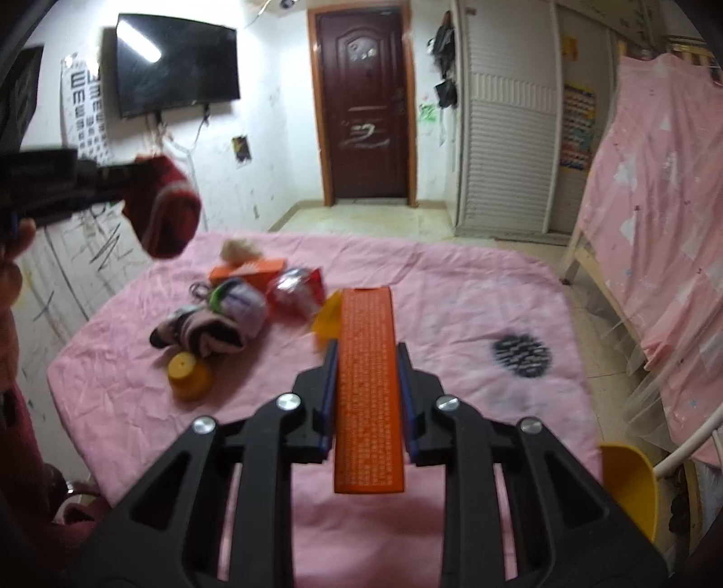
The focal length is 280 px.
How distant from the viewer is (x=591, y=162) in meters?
1.487

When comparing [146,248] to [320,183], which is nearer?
[146,248]

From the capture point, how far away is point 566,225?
183.6cm

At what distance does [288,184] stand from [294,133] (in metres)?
0.509

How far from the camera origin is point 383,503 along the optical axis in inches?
4.52

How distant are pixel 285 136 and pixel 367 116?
783 mm

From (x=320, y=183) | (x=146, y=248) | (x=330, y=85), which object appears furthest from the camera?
(x=320, y=183)

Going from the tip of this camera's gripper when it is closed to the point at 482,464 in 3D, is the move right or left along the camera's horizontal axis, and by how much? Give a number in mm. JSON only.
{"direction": "right", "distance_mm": 27}

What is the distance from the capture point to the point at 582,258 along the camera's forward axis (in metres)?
1.251

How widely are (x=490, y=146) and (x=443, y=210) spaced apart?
924 mm

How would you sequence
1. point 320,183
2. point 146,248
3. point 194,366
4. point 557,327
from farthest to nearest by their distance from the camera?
point 320,183, point 557,327, point 194,366, point 146,248

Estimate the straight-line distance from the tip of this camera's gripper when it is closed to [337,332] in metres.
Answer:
0.092

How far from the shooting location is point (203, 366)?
18.7cm

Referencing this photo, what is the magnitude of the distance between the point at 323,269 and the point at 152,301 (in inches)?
9.28

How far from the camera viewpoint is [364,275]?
0.302 meters

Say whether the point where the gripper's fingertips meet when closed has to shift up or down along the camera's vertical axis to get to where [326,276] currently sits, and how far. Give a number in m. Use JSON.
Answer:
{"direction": "up", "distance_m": 0.046}

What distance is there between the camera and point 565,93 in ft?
4.092

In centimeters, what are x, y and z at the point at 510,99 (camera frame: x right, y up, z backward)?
(96.9, 124.6, -137.5)

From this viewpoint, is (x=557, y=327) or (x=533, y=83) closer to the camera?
(x=557, y=327)

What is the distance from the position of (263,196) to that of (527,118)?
81.33 inches

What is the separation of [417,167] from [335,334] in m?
2.465

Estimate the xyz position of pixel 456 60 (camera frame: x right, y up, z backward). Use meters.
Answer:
(0.588, 1.463, -1.298)

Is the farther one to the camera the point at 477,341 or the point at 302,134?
the point at 302,134

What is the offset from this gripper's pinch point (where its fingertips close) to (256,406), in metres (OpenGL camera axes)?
(-0.080, -0.051, -0.046)

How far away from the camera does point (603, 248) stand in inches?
41.17

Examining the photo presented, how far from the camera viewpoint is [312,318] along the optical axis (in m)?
0.248

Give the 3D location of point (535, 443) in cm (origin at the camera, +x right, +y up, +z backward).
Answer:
(4.6, -4.3, -5.6)
